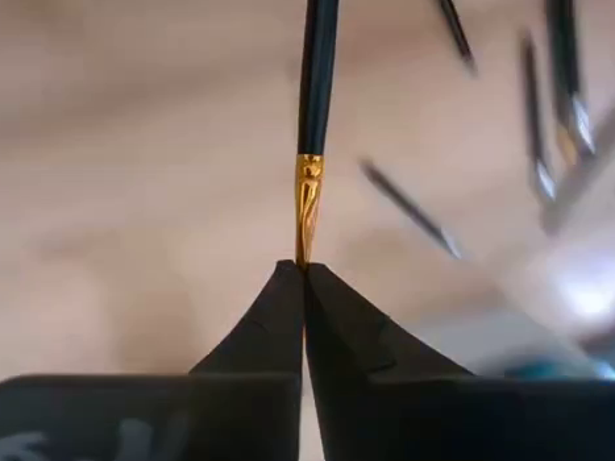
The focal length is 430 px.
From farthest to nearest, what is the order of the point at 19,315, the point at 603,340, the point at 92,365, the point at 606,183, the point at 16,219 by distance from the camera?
the point at 603,340, the point at 606,183, the point at 92,365, the point at 19,315, the point at 16,219

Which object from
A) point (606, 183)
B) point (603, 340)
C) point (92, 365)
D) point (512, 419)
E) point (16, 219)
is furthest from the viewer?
point (603, 340)

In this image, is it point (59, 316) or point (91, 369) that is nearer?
point (59, 316)

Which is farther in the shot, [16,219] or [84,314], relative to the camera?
[84,314]

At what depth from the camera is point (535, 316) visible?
0.468m

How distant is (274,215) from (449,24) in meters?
0.119

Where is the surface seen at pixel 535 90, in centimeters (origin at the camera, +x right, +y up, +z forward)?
(12.7, 7.9, 25.1)

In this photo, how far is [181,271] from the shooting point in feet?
0.701

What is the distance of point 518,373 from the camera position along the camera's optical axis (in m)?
0.349

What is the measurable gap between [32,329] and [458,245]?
0.271 meters

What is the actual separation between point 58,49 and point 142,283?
0.373 feet

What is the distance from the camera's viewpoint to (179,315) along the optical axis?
23.2cm

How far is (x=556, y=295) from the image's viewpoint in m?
0.457

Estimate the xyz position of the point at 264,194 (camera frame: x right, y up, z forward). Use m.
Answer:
(-0.022, 0.018, 0.208)

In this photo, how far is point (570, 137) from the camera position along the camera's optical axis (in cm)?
29.6

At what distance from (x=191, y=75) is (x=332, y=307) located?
0.117m

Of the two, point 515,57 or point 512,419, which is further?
point 515,57

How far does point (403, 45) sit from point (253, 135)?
0.078 meters

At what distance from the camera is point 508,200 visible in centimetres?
30.9

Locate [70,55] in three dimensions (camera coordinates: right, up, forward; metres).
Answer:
(-0.080, 0.059, 0.136)

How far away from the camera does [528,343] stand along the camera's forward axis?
1.245 ft

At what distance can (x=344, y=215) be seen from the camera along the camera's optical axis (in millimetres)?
242

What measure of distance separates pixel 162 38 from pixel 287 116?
0.062 meters
